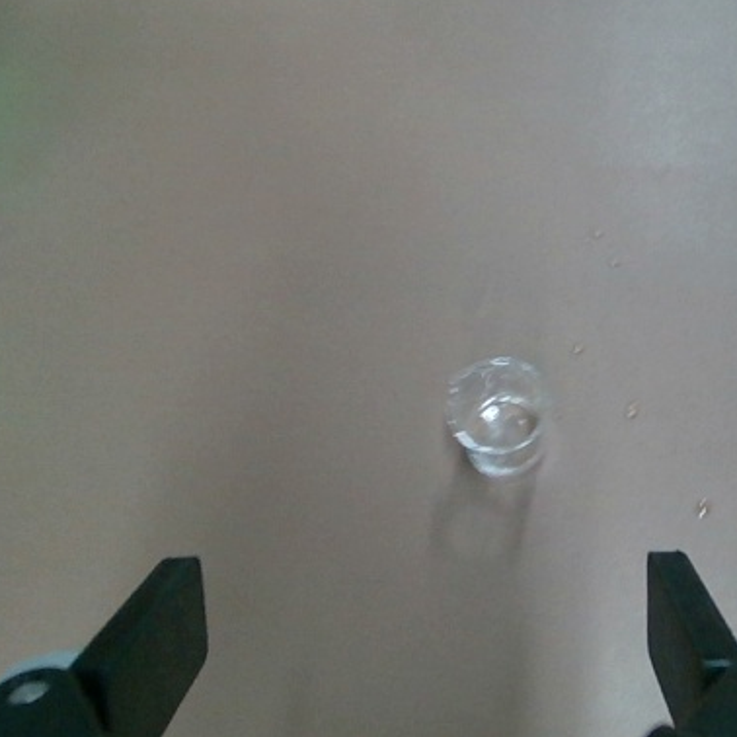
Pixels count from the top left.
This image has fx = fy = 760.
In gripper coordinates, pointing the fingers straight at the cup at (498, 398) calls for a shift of 2.5 centimeters right and 3.5 centimeters down.
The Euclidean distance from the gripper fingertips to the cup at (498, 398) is 27.5 centimeters.
